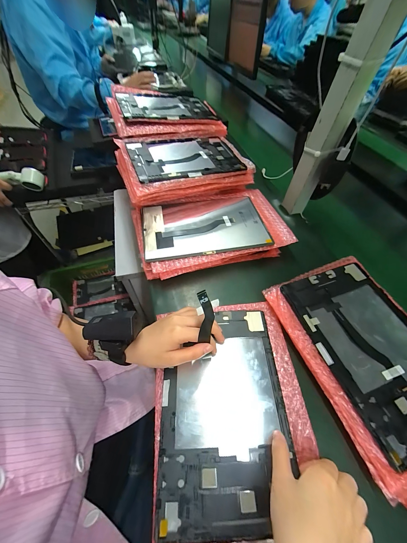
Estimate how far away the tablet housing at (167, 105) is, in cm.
57.6
